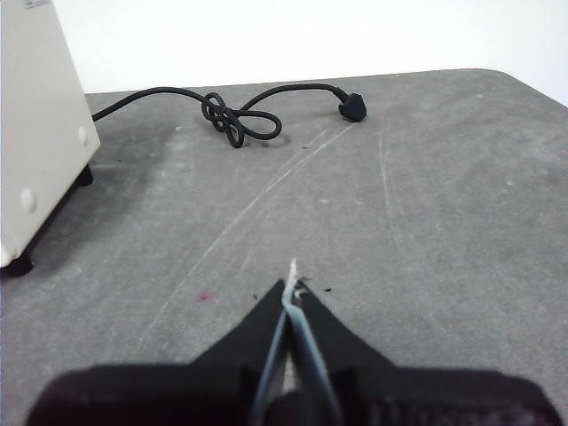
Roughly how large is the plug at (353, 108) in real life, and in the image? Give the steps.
Physical size: about 3.1 cm
Edges: (346, 117), (362, 99)
Size in the image = sqrt((362 - 346)^2 + (117 - 99)^2) = 24 px
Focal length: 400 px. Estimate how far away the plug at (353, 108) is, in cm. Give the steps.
Depth = focal length * physical size / size in the image = 400 * 3.1 / 24 = 51.7 cm
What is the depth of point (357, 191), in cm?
39.4
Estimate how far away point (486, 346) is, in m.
0.242
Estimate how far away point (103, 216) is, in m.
0.376
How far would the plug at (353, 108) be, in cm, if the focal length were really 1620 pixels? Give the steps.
Depth = focal length * physical size / size in the image = 1620 * 3.1 / 24 = 209.2 cm
